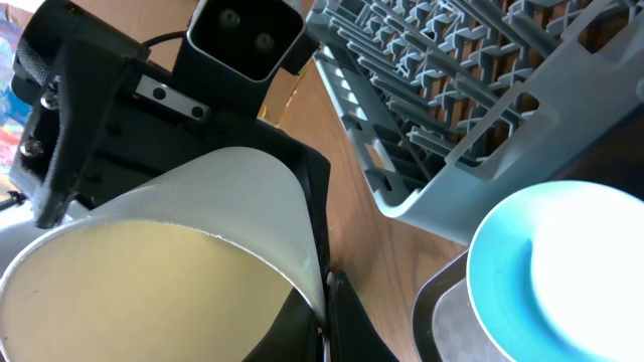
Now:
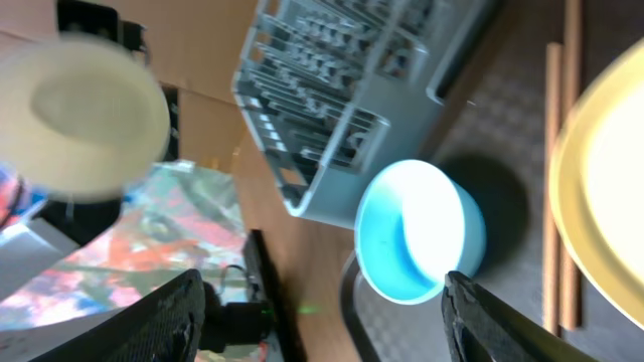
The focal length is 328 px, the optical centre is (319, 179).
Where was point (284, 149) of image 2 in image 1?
[364, 117]
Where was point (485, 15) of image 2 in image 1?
out of view
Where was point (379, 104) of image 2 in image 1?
[554, 90]
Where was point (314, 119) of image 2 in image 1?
[409, 86]
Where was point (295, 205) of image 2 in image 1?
[389, 202]
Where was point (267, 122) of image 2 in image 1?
[342, 79]
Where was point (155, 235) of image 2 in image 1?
hidden
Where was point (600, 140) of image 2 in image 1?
out of view
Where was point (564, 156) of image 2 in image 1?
out of view
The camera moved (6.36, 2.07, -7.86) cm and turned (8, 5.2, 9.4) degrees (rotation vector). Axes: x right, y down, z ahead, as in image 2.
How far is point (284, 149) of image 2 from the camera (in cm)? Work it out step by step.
Same point in image 1: (364, 117)
Lens distortion: small
Without the rotation = (364, 117) rotated by (-8, -5.2, -9.4) degrees = (327, 160)
Disparity in x = 327 - 284 = 43 px
Pixels from centre = 327 - 319 = 8 px
Depth = (focal length * move right - pixels from centre * move ahead) / disparity = (328 * 6.36 - 8 * (-7.86)) / 43 = (2086.08 - (-62.88)) / 43 = 2148.96 / 43 = 50.0 cm
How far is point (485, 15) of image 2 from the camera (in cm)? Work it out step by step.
Same point in image 1: out of view, so can't triangulate
Estimated depth ≈ 27.9 cm
